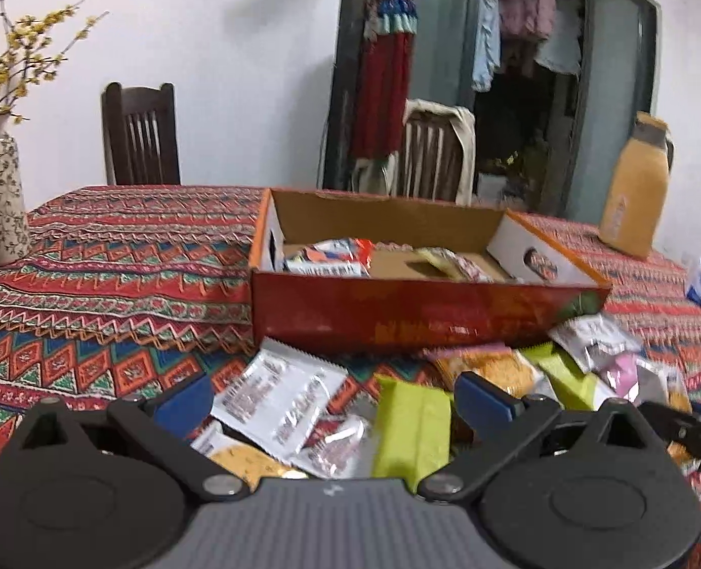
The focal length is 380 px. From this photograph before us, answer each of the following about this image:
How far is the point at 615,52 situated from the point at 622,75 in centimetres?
17.5

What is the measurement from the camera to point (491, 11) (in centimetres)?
203.4

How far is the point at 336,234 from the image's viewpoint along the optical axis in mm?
470

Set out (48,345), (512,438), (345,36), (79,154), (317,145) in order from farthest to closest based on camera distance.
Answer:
(317,145)
(345,36)
(79,154)
(48,345)
(512,438)

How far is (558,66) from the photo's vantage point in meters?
2.396

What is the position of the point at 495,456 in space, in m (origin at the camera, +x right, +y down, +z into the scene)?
(0.030, 0.036, 0.069)

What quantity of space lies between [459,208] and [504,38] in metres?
3.056

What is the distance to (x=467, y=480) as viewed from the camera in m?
0.062

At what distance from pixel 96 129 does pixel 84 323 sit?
2.163 feet

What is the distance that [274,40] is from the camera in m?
1.579

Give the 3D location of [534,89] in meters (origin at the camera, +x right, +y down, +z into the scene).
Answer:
(1.952, -2.027, 3.246)

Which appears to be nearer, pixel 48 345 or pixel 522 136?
pixel 48 345

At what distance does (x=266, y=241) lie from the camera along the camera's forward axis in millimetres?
321

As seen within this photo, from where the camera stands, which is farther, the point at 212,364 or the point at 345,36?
the point at 345,36

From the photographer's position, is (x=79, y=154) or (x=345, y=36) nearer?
(x=79, y=154)

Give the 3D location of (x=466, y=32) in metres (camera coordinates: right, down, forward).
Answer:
(0.683, -1.441, 1.744)

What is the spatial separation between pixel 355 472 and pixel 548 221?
77.8cm

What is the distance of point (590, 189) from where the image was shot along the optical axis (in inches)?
87.80

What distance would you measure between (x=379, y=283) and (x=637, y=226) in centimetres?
70.6

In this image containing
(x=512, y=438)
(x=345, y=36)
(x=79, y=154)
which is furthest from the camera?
(x=345, y=36)

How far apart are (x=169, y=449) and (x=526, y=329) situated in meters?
0.299

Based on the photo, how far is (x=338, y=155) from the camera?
178.8 cm

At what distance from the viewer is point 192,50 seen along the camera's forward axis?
1164 mm
